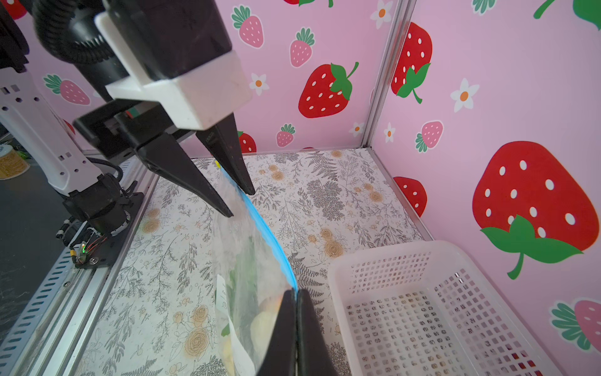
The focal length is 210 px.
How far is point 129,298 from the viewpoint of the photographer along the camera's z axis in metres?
0.410

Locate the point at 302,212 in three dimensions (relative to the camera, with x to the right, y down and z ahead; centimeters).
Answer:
(1.5, 7.6, 57.6)

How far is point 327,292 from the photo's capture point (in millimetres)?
433

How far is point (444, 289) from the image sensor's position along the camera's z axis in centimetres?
41.0

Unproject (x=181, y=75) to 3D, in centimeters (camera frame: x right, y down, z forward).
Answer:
(-4.2, -3.6, 7.7)

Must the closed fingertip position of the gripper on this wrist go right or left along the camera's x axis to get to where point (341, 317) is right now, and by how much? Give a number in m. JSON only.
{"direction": "right", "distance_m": 0.066}

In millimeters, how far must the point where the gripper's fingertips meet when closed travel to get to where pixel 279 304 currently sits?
21

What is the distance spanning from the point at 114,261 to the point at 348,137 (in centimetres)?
78.3

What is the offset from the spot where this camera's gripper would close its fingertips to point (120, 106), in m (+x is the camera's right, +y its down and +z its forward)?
(-0.108, -0.094, 0.036)

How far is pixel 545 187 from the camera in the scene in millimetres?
331

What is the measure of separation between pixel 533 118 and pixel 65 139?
79.3 cm

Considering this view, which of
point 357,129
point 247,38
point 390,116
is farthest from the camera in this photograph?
point 357,129

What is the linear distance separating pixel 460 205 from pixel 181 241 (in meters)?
0.650

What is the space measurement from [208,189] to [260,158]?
1.899 feet

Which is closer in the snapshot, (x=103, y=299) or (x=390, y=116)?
(x=103, y=299)

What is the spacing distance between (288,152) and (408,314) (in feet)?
2.001

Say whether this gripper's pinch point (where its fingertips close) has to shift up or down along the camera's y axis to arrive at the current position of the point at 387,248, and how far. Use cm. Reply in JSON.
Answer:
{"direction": "down", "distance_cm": 6.3}

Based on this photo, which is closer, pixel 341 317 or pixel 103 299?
pixel 341 317

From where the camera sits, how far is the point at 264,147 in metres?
0.806

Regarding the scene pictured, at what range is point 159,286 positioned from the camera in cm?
42.7

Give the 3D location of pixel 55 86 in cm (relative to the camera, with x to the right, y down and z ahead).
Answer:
(-67.1, -25.0, 58.3)

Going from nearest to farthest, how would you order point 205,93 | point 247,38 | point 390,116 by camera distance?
point 205,93
point 247,38
point 390,116

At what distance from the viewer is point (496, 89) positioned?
391 millimetres

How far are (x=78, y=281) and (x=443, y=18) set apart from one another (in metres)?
0.953

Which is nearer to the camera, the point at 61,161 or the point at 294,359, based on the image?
the point at 294,359

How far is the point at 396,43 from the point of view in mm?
624

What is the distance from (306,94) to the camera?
70.0 centimetres
